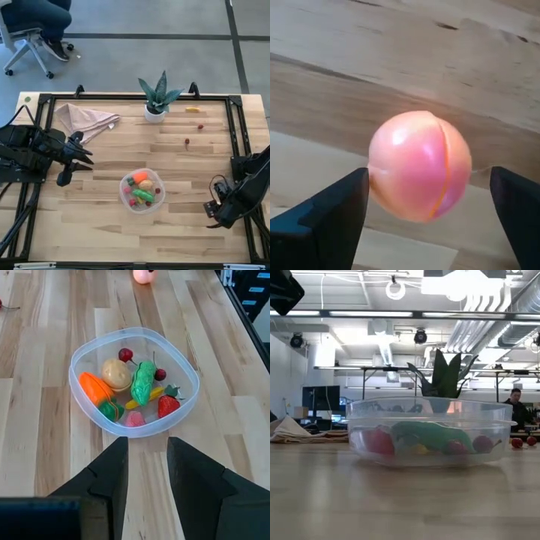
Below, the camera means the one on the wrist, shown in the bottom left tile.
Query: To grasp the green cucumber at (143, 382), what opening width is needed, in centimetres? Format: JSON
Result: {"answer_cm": 3.0}
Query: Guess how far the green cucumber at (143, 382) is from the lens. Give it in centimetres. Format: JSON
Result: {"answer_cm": 35.0}
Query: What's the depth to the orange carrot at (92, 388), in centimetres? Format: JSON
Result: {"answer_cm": 33.5}
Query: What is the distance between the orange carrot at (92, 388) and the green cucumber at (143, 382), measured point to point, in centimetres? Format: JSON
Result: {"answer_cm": 7.3}
